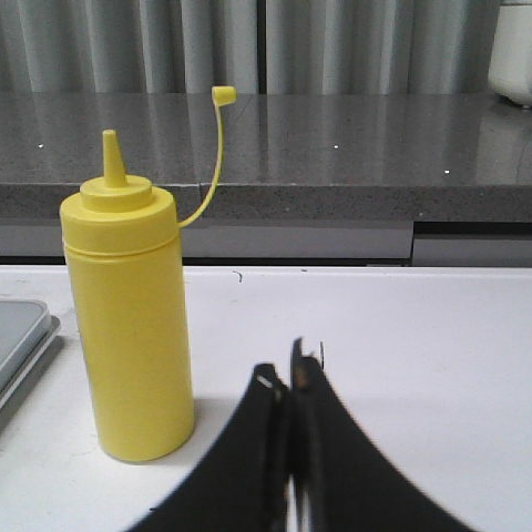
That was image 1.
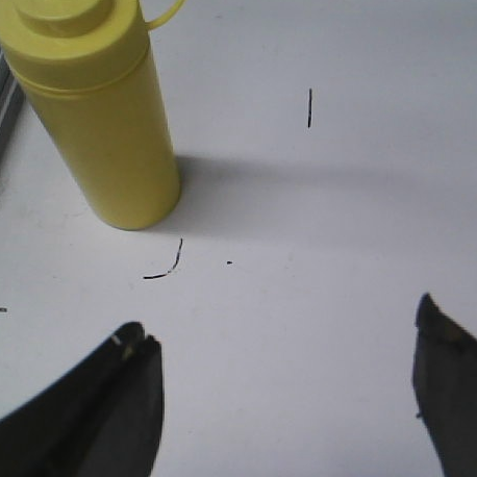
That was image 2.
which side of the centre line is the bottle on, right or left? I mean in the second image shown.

left

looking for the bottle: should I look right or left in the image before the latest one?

left

